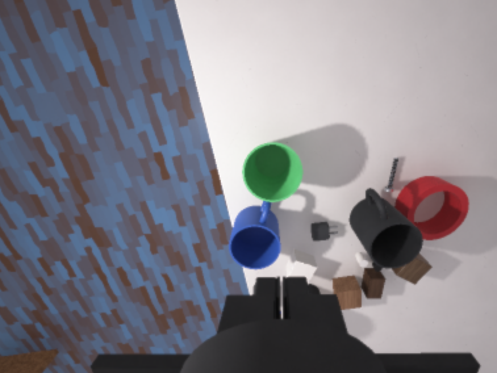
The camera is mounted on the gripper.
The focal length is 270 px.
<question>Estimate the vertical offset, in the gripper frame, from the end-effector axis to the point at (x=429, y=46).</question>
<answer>up: 0.157 m</answer>
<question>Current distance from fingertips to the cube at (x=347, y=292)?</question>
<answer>about 0.400 m</answer>
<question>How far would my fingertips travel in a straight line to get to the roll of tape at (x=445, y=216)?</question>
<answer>about 0.444 m</answer>
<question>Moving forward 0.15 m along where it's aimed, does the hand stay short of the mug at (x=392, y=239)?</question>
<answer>yep</answer>
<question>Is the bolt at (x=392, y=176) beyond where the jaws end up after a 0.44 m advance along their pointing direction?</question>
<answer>nope</answer>
